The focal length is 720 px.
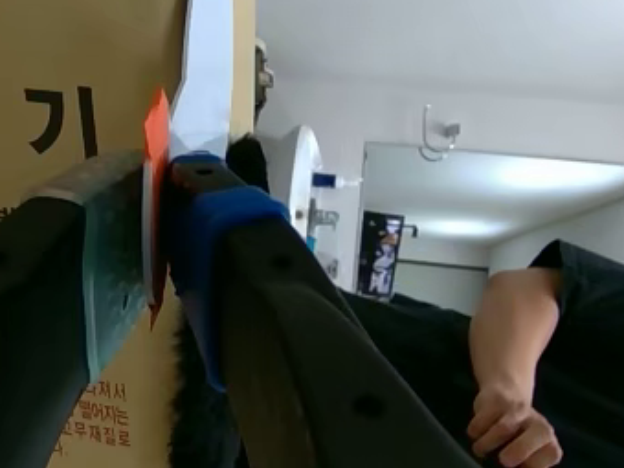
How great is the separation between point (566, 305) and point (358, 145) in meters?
1.757

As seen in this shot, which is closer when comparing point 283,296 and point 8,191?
point 283,296

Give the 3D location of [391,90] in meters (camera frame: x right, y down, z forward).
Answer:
(0.286, -0.523, 2.624)

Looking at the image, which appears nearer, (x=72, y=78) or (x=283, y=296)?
(x=283, y=296)

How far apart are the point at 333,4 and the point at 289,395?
2041 mm

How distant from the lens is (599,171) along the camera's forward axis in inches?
101.44

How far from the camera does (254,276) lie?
0.295ft

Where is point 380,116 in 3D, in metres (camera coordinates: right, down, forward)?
(0.245, -0.429, 2.626)

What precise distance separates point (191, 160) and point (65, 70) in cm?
3.8

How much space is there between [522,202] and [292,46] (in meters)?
1.163

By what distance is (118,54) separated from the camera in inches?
5.41

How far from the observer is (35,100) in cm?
14.5

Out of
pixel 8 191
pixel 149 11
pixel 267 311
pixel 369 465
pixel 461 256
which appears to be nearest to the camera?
pixel 369 465

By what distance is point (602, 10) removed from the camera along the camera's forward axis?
1870 mm

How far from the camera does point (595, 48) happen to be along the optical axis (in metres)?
2.100

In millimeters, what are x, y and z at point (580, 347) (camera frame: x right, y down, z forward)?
(332, 139, 956)

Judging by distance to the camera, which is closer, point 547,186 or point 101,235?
point 101,235

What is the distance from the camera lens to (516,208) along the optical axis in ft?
9.718

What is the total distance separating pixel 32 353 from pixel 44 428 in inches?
0.48

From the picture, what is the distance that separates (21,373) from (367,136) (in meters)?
2.588

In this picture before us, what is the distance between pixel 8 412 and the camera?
0.079 meters

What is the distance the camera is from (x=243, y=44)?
0.673ft

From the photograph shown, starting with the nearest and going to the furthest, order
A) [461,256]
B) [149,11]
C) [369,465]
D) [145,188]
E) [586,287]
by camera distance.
[369,465] < [145,188] < [149,11] < [586,287] < [461,256]
